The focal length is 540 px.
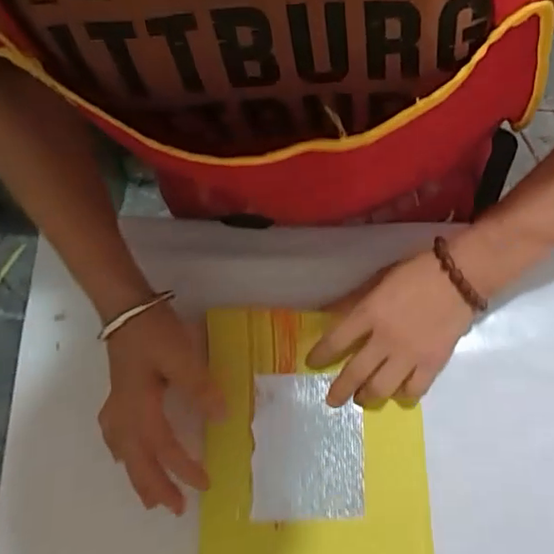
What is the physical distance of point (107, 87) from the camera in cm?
22.9

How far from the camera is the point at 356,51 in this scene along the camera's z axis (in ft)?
0.669

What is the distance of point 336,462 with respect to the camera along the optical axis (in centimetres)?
40.1

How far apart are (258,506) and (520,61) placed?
33.6 cm

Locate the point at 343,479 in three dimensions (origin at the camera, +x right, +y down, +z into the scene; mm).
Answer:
(51, 150, 397)

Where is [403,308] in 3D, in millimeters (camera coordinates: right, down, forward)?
(87, 22, 357)

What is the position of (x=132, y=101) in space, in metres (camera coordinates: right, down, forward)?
(-0.057, -0.071, 0.233)

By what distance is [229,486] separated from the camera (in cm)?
40.9

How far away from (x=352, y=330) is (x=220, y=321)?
105 millimetres

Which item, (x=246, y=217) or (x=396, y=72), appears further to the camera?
(x=246, y=217)

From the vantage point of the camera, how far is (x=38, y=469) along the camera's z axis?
0.441 metres

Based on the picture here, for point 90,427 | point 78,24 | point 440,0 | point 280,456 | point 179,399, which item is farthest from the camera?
point 90,427

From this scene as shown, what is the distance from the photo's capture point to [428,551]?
37.9 cm

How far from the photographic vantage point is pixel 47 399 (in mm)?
452

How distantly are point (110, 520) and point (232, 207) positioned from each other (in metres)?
0.256

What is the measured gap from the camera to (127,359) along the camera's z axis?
1.239 ft

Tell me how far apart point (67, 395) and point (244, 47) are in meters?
0.337

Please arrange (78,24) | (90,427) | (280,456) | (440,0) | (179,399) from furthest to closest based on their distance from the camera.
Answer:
(90,427) → (280,456) → (179,399) → (78,24) → (440,0)

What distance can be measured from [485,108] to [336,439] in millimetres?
256

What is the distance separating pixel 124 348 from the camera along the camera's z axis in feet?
1.239

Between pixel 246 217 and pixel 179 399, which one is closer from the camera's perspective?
pixel 179 399

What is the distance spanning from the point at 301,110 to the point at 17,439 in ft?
1.157

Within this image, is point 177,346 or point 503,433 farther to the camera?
point 503,433
